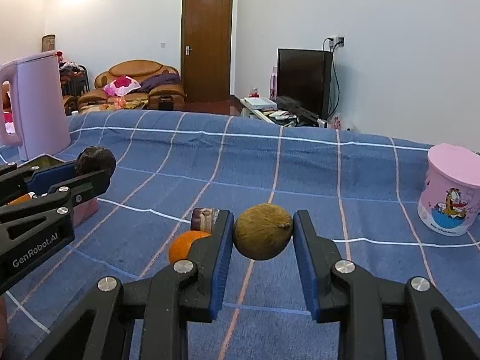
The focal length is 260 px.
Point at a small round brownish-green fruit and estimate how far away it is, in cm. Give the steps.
Location: (263, 229)
Endpoints: (262, 203), (262, 260)
Apparent span = 260 - 203 = 57 px
True span: about 2.6 cm
Distance = focal length * true span / apparent span = 260 * 2.6 / 57 = 11.9 cm
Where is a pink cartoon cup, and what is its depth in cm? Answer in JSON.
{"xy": [460, 188], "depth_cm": 21.3}
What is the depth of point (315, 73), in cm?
161.1
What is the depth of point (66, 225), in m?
0.103
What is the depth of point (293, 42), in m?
2.169
